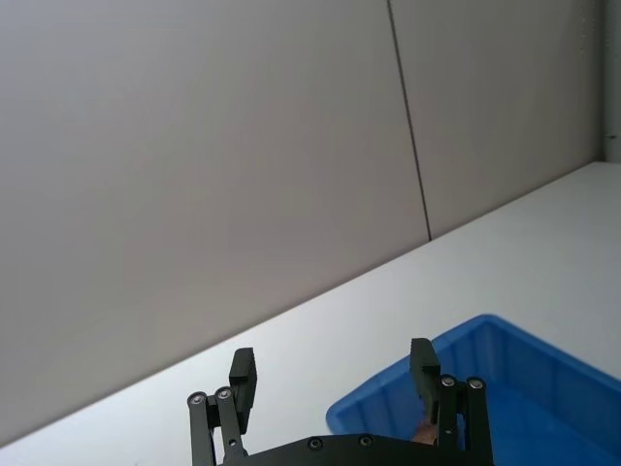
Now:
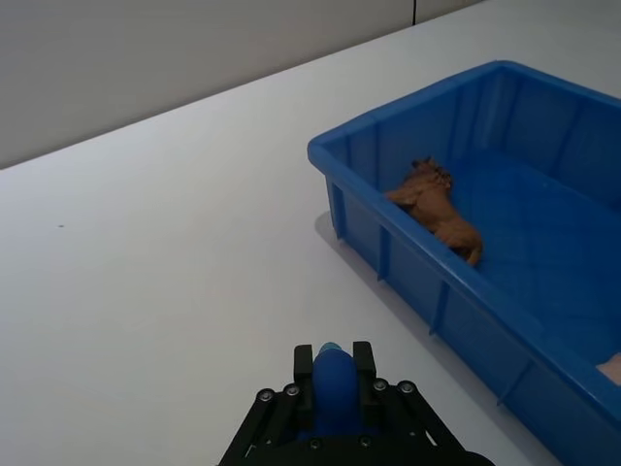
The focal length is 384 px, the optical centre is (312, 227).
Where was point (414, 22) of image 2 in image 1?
[430, 237]
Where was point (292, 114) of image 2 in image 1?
[328, 343]
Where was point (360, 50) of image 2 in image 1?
[385, 271]
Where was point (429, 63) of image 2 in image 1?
[444, 282]
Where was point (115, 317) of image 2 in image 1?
out of view
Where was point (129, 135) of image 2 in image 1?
[196, 367]
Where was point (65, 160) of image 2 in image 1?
[146, 394]
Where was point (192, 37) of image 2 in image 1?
[248, 282]
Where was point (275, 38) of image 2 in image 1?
[313, 271]
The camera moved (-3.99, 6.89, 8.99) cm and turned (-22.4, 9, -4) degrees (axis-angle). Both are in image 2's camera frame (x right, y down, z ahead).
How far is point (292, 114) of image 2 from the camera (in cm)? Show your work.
Match in image 1: (328, 343)
Lens distortion: small
With the camera's turn undone = (328, 343) rotated by (22.4, -9, 4) degrees = (265, 188)
Shift in y = 188 − 114 = 74 px
Pixels from centre = 188 − 227 = -39 px
Depth = (focal length × move down − pixels from centre × move ahead) ÷ shift = (384 × 6.89 − (-39) × 8.99) ÷ 74 = (2645.76 − (-350.61)) ÷ 74 = 2996.37 ÷ 74 = 40.5 cm
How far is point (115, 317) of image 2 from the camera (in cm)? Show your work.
Match in image 1: out of view, so can't triangulate
Depth by eye ≈ 24.0 cm
